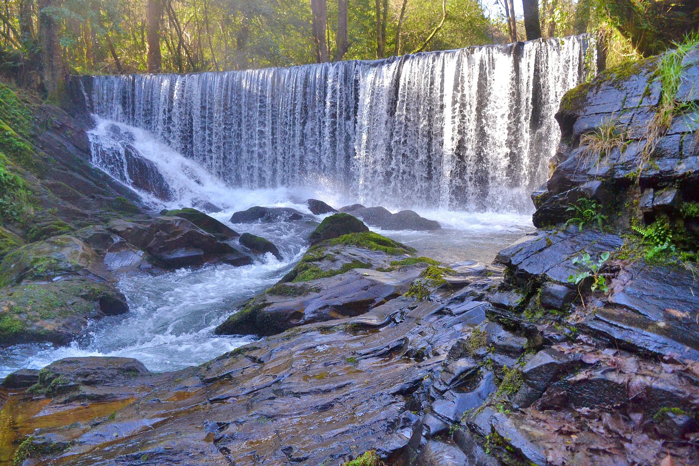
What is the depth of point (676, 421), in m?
1.741
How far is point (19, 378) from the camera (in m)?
4.359
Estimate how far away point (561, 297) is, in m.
2.627
